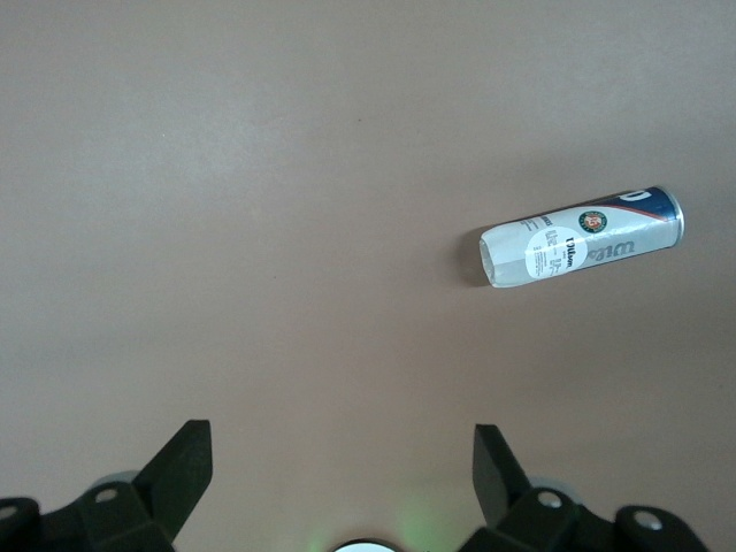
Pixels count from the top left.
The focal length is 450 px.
Input: What depth does the camera see point (138, 153) at? (in inches) Answer in a sentence.
Output: I'd estimate 21.1 inches.
Input: How far is the can near (582, 238) from me, looking through this camera? (in inches) Answer in a sentence.
Output: That's 19.4 inches.
Input: how far the can near (582, 238) from point (97, 369)
(in inches) Tell me briefly.
Output: Roughly 25.6 inches.
Input: depth of point (688, 179)
(in inches) Tell me briefly.
Output: About 21.5 inches from the camera.
Input: Camera-wise, point (97, 369) or point (93, 73), which is closer? Answer in a sentence.
Output: That's point (93, 73).
